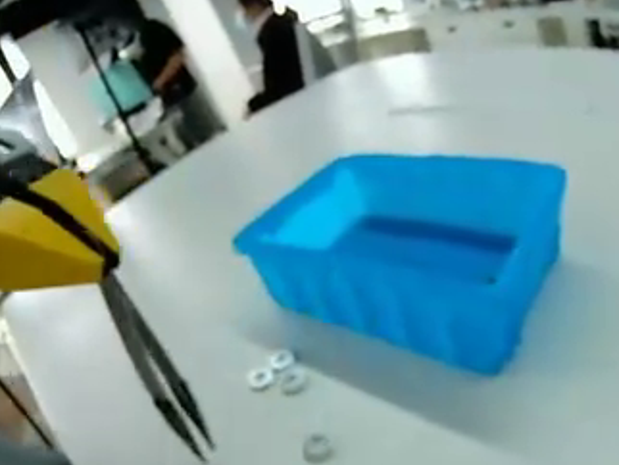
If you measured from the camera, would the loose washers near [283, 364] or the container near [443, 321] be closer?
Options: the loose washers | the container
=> the container
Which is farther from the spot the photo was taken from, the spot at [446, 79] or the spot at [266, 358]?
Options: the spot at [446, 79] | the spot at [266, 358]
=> the spot at [446, 79]
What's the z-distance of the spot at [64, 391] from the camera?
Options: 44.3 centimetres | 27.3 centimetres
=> 27.3 centimetres
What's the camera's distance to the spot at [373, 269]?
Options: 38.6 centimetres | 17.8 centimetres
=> 17.8 centimetres
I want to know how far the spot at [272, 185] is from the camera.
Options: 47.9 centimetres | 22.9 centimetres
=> 47.9 centimetres
